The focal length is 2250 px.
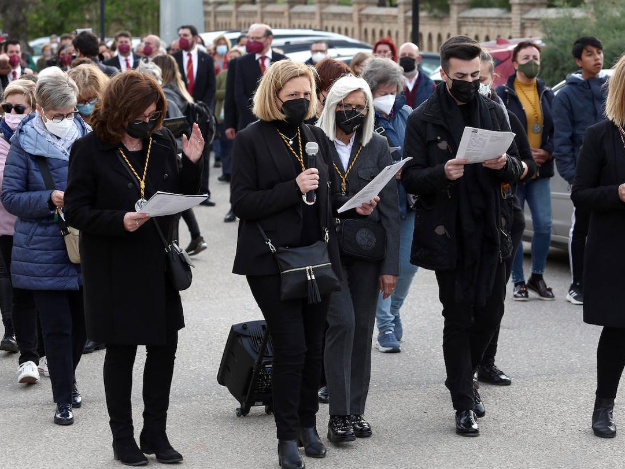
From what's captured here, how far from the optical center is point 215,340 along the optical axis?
16081mm

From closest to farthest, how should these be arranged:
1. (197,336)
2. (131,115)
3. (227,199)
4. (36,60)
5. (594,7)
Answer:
(131,115), (197,336), (227,199), (594,7), (36,60)

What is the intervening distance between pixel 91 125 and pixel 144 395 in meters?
1.39

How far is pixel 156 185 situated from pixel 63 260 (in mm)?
1902

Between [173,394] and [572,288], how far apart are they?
18.5 ft

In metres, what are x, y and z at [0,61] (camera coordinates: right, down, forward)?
(-3.98, -2.21, 28.76)

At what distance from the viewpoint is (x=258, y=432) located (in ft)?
39.5

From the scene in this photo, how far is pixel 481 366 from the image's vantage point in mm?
13892

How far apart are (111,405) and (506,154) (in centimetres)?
245

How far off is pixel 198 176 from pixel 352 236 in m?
1.21

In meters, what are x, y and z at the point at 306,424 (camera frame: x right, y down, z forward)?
(-0.03, 0.94, 11.19)

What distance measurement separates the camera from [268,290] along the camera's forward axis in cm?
1055

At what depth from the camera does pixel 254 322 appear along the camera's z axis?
1291 cm

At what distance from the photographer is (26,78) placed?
15.2 metres

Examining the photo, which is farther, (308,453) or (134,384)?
(134,384)

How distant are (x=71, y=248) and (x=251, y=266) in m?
2.20

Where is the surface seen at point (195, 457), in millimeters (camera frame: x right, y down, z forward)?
(-584, 1113, 11270)

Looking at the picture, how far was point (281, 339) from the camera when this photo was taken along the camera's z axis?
10.6 m

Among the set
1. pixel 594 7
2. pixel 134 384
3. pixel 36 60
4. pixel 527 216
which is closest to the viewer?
pixel 134 384

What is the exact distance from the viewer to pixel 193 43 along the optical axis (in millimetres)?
31665

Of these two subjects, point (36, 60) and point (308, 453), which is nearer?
point (308, 453)

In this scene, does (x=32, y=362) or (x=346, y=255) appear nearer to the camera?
(x=346, y=255)

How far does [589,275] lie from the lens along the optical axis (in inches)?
462
